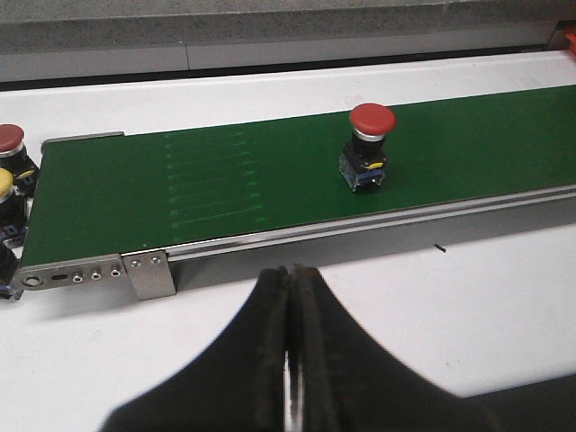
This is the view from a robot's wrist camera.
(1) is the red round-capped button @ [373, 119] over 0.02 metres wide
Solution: Yes
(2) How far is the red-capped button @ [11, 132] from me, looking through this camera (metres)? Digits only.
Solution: 0.437
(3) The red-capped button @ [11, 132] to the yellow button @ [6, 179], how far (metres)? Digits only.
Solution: 0.066
